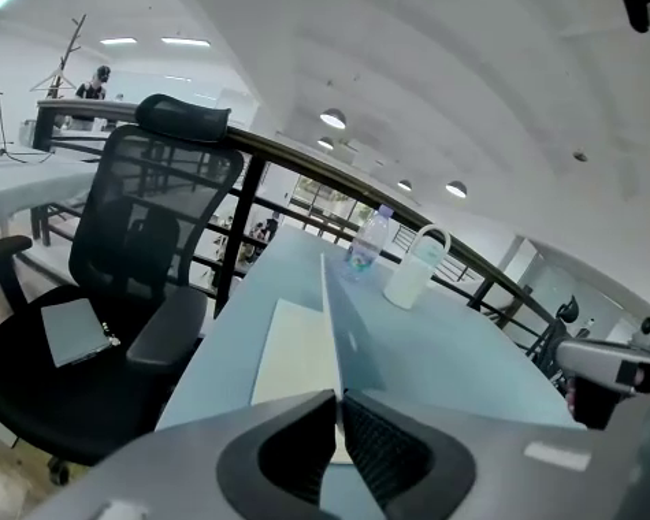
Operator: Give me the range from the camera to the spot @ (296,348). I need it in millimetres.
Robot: It's 216 mm away.
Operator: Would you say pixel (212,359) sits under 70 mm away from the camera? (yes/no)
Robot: no
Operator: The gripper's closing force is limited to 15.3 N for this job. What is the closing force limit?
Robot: The closing force is limited to 15.3 N.
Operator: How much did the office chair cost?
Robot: The photo can't tell us what the chair cost.
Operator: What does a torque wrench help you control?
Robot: It helps you control how tightly a bolt or nut is turned.
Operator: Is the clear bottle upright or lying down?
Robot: The clear bottle is standing upright.
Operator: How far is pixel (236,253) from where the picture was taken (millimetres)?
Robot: Roughly 917 mm from the viewpoint.
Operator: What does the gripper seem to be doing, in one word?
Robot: Grasping
